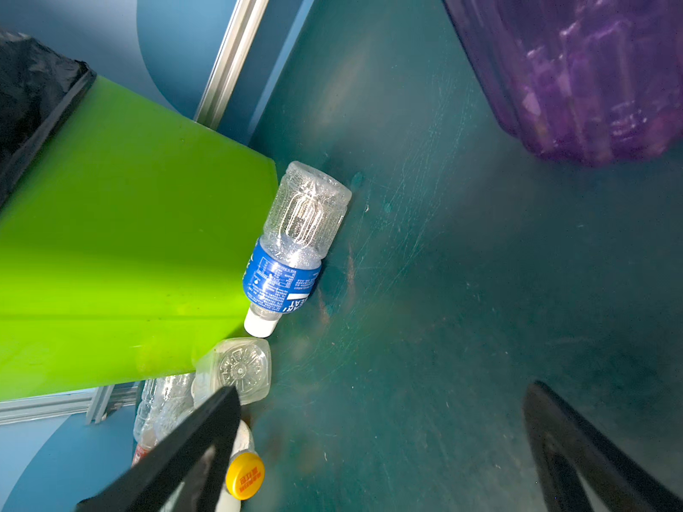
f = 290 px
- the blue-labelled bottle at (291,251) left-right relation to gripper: left
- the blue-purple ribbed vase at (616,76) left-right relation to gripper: right
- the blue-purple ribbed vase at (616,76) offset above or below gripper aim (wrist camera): up: 89 mm
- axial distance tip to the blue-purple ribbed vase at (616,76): 34 mm
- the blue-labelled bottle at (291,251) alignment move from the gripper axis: left: 67 mm, down: 36 mm
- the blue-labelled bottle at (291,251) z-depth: 248 mm
